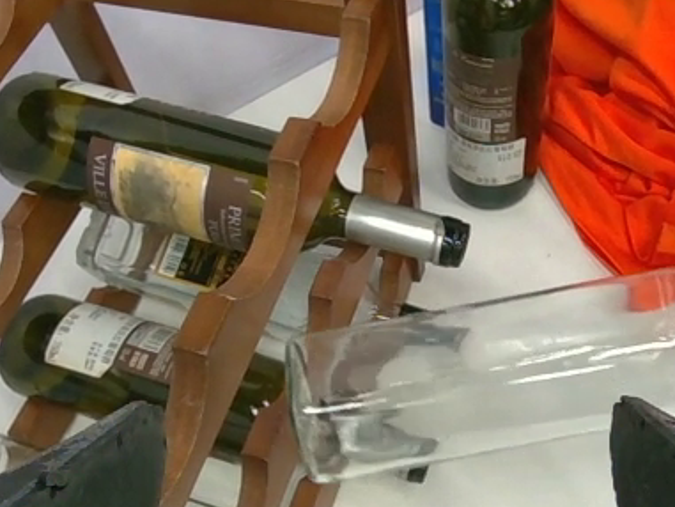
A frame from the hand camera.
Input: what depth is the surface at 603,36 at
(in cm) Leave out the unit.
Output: 62.5
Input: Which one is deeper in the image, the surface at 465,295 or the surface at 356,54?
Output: surface at 465,295
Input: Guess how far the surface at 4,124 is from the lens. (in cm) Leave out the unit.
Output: 48.1
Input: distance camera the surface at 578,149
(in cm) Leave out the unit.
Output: 61.8
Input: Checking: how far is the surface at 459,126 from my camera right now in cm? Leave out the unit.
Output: 56.7
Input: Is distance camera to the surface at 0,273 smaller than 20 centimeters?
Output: nope
